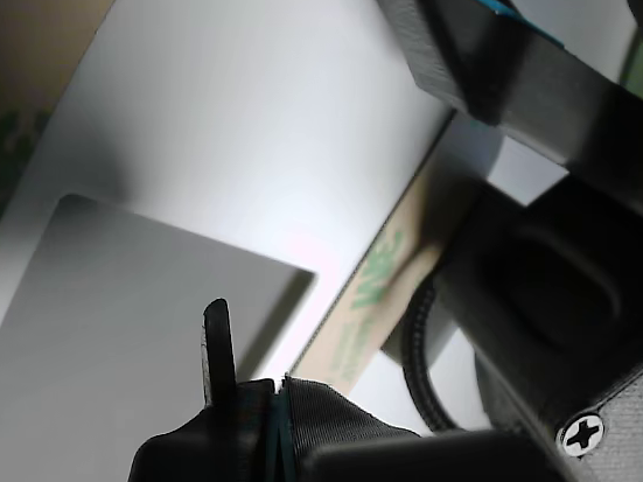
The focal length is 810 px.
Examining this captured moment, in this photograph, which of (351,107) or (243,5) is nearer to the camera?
(243,5)

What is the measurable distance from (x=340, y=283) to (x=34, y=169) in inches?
3.73

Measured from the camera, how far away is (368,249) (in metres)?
0.199

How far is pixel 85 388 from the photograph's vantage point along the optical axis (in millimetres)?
156

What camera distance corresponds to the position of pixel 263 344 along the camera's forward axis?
19.1 cm

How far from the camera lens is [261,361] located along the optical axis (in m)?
0.194

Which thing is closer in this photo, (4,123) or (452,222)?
(4,123)

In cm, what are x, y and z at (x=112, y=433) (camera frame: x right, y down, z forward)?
(-4.7, 4.3, 16.9)

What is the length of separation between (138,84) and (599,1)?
360mm

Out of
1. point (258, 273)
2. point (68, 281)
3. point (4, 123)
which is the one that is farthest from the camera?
point (258, 273)

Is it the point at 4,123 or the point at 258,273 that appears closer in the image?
the point at 4,123

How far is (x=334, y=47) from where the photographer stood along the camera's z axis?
15.3cm

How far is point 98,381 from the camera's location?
15.8cm

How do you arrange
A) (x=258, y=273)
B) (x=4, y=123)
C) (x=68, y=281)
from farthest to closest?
(x=258, y=273) > (x=68, y=281) > (x=4, y=123)

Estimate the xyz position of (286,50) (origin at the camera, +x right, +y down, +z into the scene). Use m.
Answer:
(-0.007, -0.035, 0.146)

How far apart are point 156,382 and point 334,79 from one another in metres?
0.075

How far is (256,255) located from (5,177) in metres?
0.067

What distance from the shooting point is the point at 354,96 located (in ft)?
0.542

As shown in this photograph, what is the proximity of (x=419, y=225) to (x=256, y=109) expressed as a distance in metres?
0.072

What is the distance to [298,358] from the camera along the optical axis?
0.203m

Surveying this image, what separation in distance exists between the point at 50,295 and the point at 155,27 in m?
0.051

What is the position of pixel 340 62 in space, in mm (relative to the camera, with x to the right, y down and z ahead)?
(4, -35, 157)

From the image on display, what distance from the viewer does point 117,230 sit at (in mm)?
141
